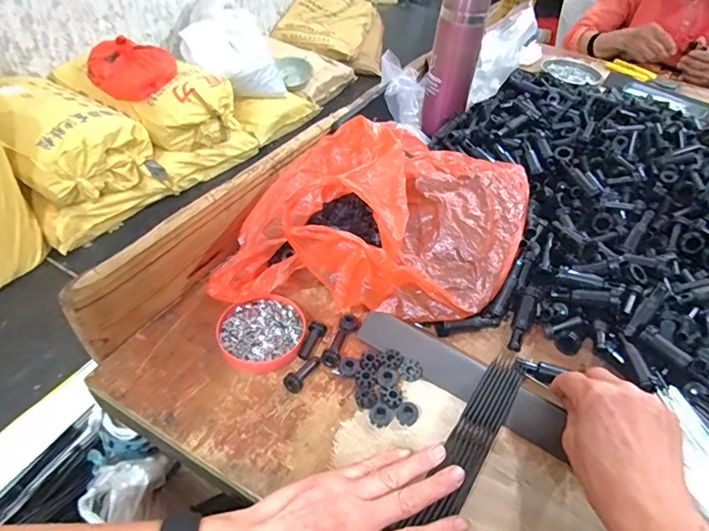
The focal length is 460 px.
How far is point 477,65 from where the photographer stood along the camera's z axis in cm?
65.3

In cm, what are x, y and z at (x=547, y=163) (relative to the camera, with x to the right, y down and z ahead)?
(26.3, -14.0, 60.6)

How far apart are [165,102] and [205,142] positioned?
20.2 cm

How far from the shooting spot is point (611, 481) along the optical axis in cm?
27.6

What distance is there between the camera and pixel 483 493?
14.17 inches

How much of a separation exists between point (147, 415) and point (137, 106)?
1.69 metres

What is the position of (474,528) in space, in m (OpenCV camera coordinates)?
(0.091, 0.199, 0.341)

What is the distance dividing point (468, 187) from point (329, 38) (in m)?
2.48

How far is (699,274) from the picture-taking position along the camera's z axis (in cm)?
48.9

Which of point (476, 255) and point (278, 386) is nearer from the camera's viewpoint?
point (278, 386)

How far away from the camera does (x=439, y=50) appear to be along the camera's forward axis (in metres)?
0.64

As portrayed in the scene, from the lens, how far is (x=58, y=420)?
1278mm

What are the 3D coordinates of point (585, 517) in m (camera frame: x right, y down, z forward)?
(0.180, 0.197, 0.347)

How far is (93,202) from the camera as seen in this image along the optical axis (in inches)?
64.31

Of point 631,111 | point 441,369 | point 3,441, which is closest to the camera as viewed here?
point 441,369

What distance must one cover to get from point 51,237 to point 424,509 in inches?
66.48

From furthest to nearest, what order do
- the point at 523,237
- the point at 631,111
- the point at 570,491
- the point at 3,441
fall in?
the point at 3,441 > the point at 631,111 > the point at 523,237 > the point at 570,491

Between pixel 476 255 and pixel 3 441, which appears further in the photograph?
pixel 3 441

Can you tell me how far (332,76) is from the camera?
2.46 m

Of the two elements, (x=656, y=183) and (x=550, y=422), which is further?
(x=656, y=183)

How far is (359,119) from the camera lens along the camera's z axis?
50.2cm

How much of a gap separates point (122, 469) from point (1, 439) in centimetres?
97.8

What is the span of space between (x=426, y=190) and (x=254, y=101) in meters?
1.89
